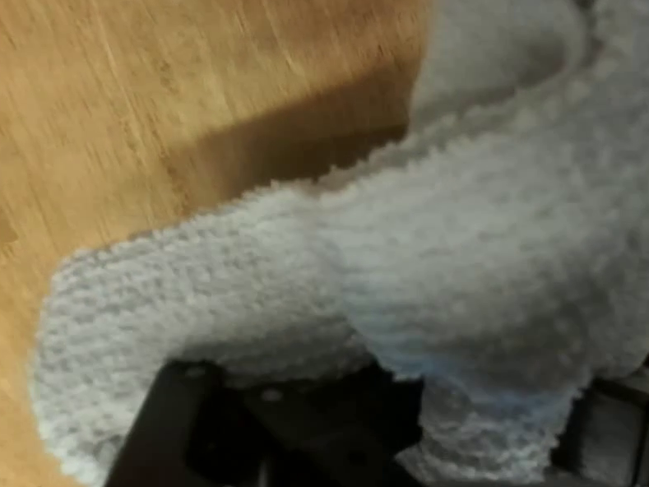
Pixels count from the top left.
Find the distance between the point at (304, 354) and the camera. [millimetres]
131 millimetres
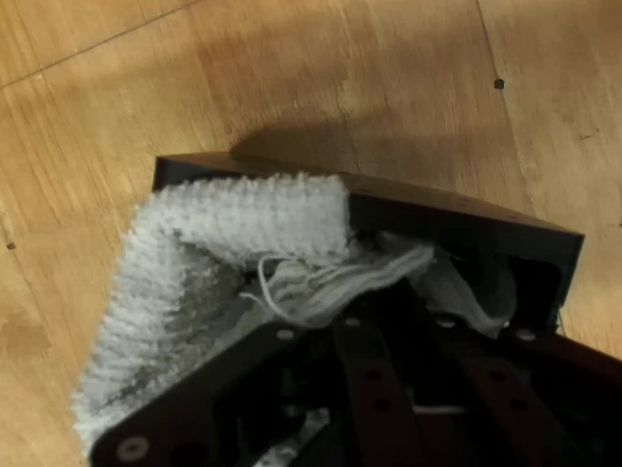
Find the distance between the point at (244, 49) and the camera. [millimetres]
263 millimetres
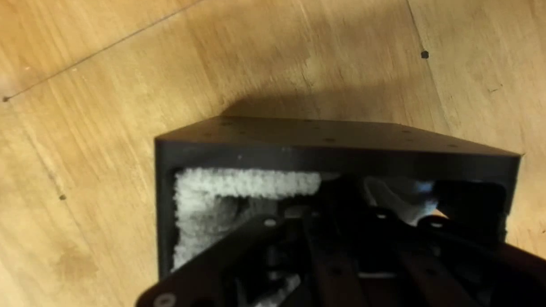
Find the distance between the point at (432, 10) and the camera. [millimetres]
232 millimetres
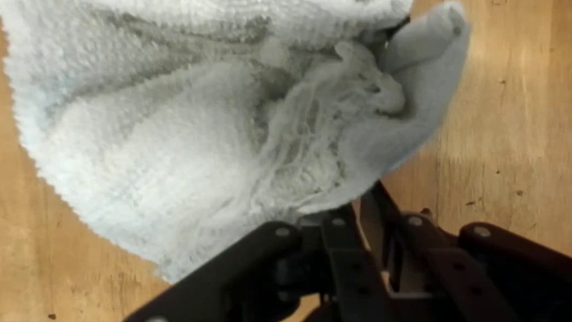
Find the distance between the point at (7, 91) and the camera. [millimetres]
303 millimetres
